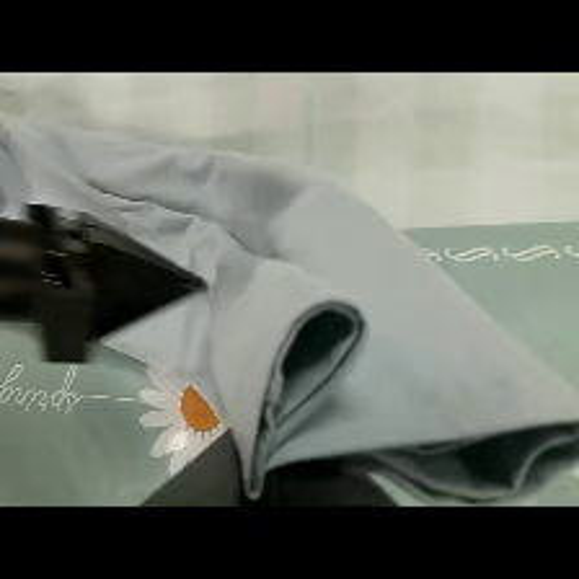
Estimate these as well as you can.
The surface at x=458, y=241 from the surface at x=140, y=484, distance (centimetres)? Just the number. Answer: 30.1
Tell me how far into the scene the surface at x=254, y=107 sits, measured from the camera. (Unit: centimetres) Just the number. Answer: 44.7
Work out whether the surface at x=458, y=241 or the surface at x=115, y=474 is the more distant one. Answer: surface at x=115, y=474
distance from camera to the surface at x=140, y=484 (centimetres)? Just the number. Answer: 47.3
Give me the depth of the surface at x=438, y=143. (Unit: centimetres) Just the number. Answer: 39.2
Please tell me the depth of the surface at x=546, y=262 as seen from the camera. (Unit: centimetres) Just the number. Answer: 36.3
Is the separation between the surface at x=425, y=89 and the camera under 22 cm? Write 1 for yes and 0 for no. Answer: 0
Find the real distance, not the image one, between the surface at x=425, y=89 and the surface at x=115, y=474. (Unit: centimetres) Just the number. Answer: 37.1
